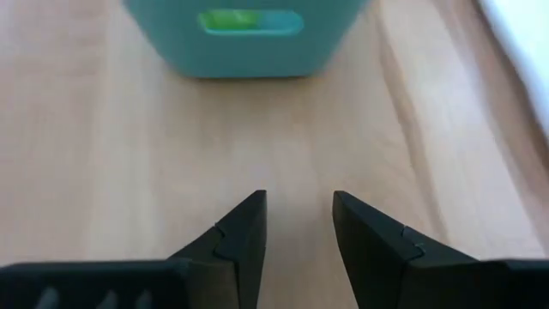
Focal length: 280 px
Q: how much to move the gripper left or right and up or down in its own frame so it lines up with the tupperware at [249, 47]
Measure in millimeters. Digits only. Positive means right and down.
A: [-21, -59]
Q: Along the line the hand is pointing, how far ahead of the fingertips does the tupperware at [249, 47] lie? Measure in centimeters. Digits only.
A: 1.7
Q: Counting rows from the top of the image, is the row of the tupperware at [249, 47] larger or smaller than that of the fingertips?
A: smaller
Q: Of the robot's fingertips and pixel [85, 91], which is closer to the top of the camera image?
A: pixel [85, 91]
